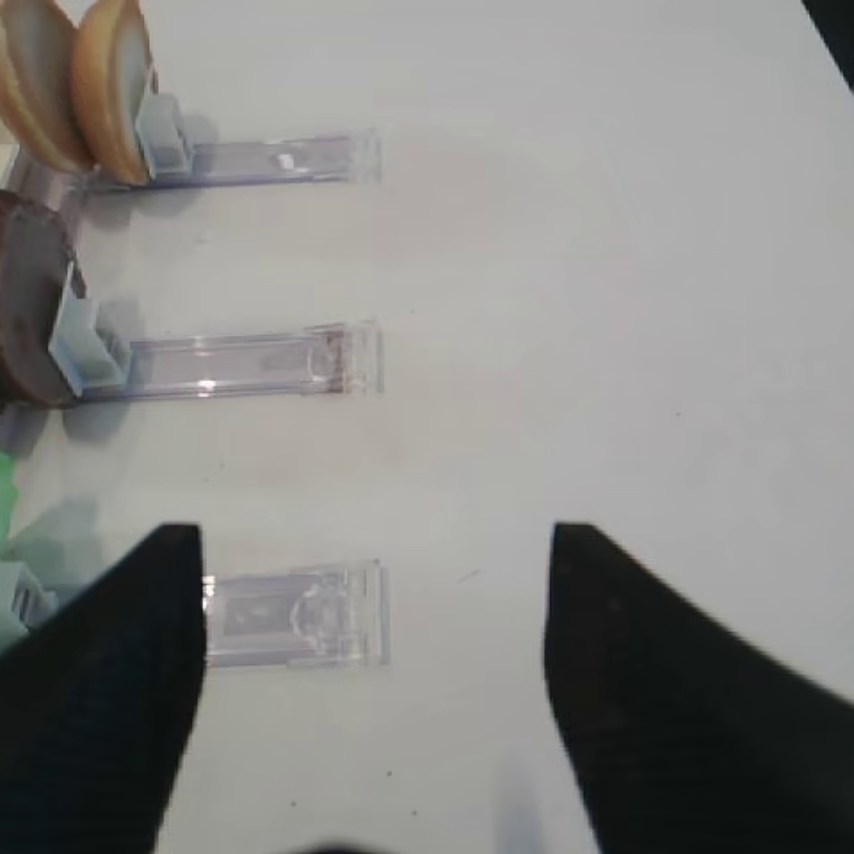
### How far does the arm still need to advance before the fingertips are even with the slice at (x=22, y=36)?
30.8 centimeters

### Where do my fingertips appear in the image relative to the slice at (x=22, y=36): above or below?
below

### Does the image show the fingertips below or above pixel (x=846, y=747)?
above

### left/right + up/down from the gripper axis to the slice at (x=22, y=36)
left 15.1 centimeters / up 7.5 centimeters

